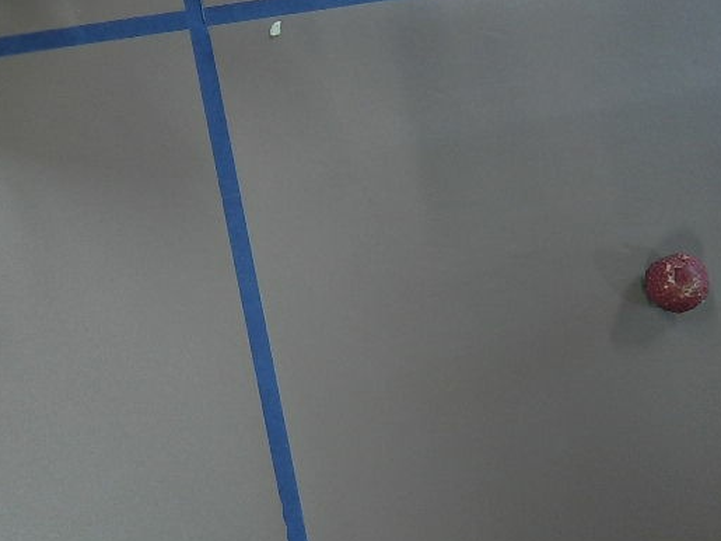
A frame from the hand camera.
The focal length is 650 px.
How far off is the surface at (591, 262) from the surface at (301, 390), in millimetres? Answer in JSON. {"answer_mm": 171}
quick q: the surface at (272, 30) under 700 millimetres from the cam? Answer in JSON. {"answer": true}
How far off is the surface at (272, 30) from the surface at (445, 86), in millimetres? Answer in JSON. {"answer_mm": 96}
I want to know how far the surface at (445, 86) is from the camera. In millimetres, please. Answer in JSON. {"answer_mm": 349}
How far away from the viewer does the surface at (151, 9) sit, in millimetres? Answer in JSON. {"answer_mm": 325}
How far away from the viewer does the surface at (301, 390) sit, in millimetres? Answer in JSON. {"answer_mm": 334}
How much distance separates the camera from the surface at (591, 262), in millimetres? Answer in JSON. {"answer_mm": 361}
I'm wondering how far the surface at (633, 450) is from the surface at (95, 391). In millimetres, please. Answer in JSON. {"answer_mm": 285}
